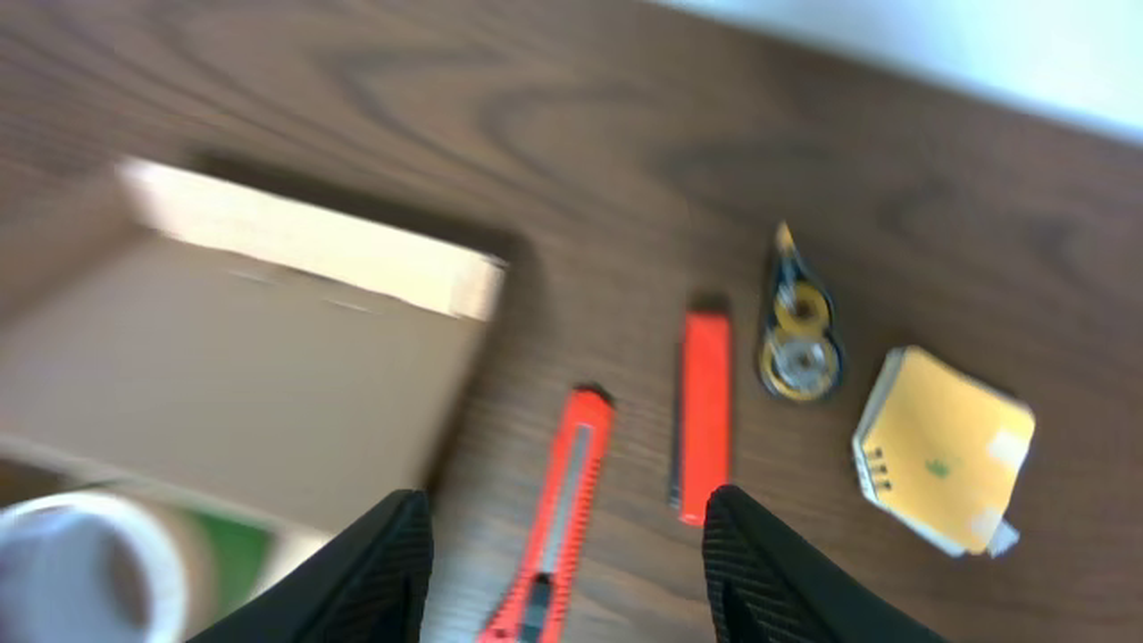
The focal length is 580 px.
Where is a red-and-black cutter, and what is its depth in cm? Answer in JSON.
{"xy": [538, 609], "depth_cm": 28.8}
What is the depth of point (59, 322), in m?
0.253
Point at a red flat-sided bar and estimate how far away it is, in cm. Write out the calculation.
Pixel: (704, 377)
Endpoints: (679, 417), (729, 417)
Apparent span = 729 - 679 = 50 px
Physical span ≈ 2.6 cm
Distance = focal length * physical span / apparent span = 580 * 2.6 / 50 = 30.2 cm
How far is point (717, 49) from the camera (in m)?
0.352
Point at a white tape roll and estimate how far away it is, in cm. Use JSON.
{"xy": [104, 556], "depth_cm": 29.2}
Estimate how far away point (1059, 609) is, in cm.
31.1
